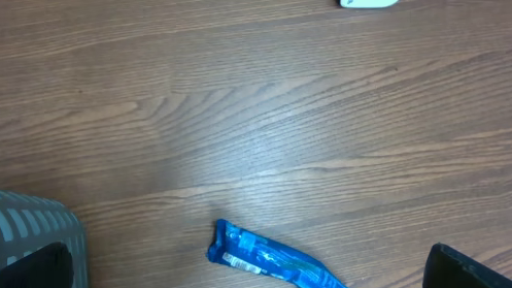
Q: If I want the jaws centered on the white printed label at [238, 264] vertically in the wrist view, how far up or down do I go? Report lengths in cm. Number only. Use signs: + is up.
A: -23.6
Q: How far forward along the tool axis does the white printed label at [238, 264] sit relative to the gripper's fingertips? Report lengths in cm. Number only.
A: 22.6
